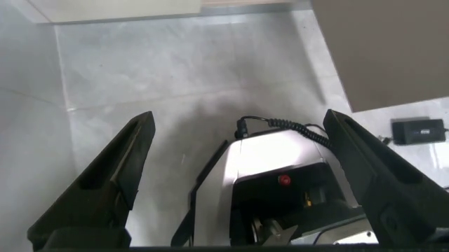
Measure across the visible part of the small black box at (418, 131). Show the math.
Physical size ~ 8.9 cm
Opposite edges: (418, 120), (419, 143)
Size in pixels = sqrt((419 - 418)**2 + (143 - 120)**2) = 23 px
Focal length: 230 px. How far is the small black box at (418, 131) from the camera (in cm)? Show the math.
Depth = focal length * physical size / size in pixels = 230 * 8.9 / 23 = 89.0 cm
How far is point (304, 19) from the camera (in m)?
0.869
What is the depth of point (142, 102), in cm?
69.8
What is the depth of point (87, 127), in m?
0.653
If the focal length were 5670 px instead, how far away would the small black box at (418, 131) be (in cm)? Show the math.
Depth = focal length * physical size / size in pixels = 5670 * 8.9 / 23 = 2194.0 cm
